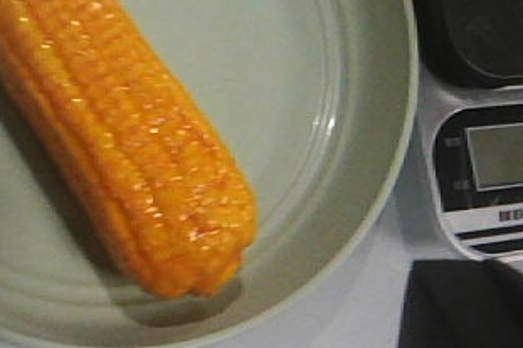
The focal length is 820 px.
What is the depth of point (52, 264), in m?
0.239
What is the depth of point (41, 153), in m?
0.249
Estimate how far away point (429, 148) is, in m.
0.269
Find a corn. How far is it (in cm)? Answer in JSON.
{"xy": [162, 187], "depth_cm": 21.5}
